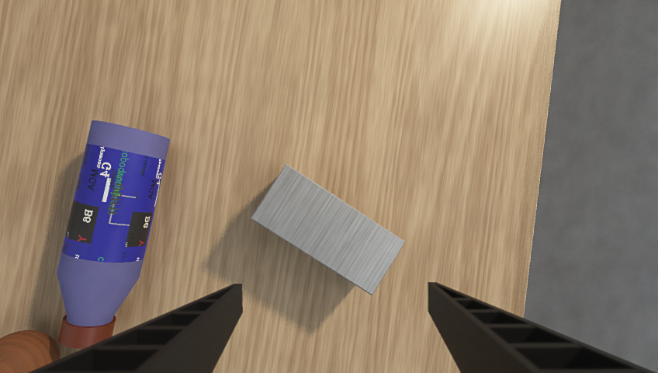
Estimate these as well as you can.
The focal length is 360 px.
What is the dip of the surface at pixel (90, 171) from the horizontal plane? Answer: 24 degrees
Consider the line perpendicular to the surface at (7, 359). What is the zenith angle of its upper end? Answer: 37 degrees
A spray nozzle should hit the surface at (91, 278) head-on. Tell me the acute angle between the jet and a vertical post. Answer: 13 degrees
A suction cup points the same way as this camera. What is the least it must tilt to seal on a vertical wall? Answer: 84 degrees
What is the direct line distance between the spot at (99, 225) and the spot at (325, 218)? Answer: 0.138 m
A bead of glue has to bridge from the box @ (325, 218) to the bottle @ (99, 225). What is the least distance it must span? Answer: 0.066 m
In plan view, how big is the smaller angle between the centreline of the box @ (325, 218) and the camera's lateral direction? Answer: 33 degrees
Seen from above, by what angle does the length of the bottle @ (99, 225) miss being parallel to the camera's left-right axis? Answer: 78 degrees
